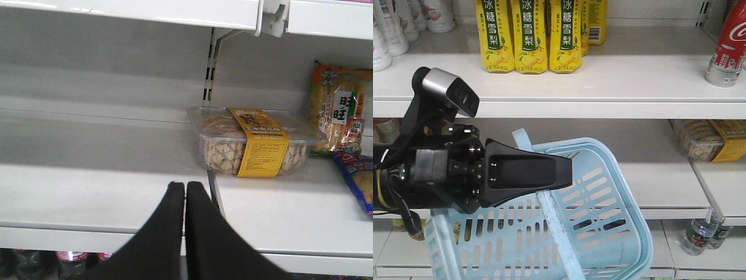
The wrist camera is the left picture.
### Fingertips: closer than 500 millimeters to the yellow label at (254, 141)? (yes/no)
Yes

